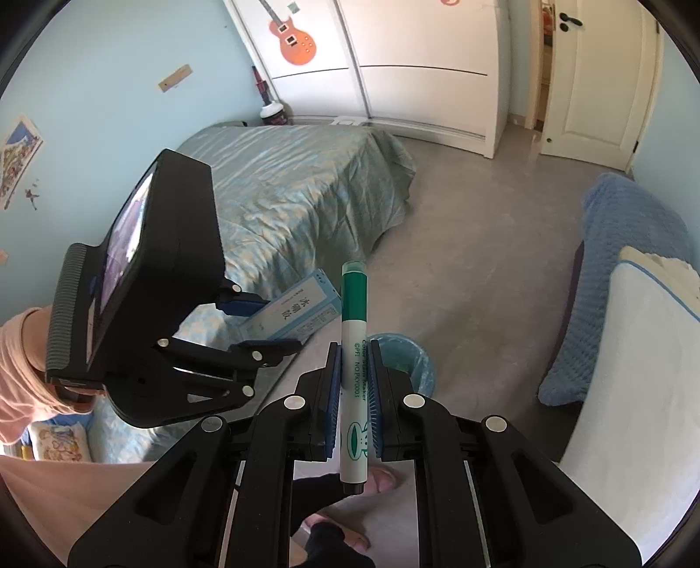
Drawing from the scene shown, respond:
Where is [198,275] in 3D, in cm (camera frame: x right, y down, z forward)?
(-3.7, -0.2, 5.7)

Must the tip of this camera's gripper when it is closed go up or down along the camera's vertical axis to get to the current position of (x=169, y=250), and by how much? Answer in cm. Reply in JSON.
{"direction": "up", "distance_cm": 4.4}

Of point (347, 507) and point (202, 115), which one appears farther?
point (202, 115)

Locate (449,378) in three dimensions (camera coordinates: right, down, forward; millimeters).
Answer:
(296, 291, 760)

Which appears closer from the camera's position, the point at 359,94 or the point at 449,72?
the point at 449,72

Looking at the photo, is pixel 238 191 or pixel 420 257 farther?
pixel 420 257

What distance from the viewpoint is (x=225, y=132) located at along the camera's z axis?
1.105 metres

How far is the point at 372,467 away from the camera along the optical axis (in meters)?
0.674

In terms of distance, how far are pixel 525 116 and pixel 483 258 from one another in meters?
1.157

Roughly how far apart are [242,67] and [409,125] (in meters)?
1.201

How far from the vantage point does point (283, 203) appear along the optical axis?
2.233 ft

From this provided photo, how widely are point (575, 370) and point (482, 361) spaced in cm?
36.3

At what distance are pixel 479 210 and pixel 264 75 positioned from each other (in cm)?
162.2

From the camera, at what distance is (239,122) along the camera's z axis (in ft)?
4.705

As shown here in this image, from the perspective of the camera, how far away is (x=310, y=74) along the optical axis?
1245 mm

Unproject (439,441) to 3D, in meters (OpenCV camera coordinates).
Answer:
(0.022, 0.040, 0.058)

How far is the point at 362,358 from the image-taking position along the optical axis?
11.5cm

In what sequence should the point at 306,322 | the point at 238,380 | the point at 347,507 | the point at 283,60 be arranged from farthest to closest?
1. the point at 283,60
2. the point at 347,507
3. the point at 306,322
4. the point at 238,380

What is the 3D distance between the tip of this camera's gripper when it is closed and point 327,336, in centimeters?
80.7

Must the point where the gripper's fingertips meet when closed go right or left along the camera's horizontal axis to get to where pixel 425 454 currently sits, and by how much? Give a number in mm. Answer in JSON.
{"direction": "right", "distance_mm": 17}

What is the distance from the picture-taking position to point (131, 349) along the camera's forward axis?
2.41 inches

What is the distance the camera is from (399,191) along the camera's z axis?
3.134ft

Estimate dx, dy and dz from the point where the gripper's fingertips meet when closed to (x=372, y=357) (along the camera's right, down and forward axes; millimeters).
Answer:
(6, -7, -24)

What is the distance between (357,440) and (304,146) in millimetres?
886

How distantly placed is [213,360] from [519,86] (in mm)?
1861

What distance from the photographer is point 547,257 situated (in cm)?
85.2

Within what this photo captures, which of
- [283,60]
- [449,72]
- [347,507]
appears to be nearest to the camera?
[347,507]
